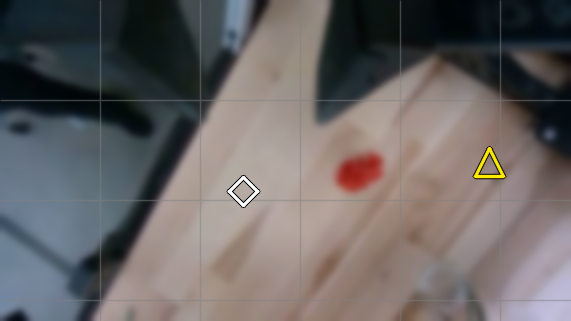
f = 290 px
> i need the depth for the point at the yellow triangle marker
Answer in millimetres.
The depth is 302 millimeters.
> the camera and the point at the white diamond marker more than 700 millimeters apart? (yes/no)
No.
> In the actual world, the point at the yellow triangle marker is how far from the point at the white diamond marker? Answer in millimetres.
Close to 273 millimeters.
